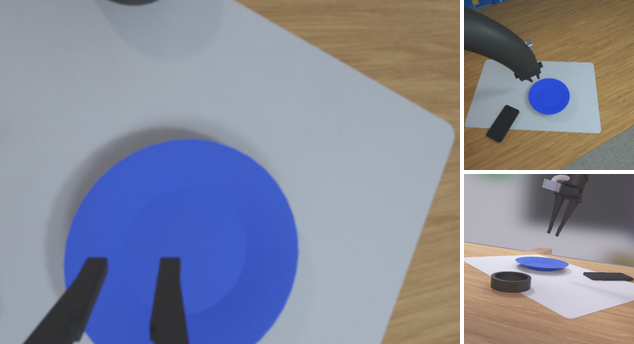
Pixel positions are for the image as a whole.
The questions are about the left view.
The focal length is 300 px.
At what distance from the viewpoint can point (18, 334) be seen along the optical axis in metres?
0.21

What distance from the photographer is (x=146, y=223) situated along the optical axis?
0.748ft

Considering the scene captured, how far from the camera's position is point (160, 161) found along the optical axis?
218 mm

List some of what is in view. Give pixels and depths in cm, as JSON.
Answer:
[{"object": "plate", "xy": [199, 226], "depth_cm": 24.2}]

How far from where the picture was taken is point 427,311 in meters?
0.33

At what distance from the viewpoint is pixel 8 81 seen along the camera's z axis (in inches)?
7.64

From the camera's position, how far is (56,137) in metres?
0.21

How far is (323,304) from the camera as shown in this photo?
0.29 meters

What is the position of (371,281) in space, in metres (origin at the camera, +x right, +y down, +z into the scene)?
(0.128, 0.101, 0.303)

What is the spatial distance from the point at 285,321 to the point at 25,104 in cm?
27.4

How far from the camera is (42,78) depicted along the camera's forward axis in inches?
7.93

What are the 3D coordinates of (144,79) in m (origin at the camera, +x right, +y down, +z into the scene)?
(-0.067, -0.073, 0.225)
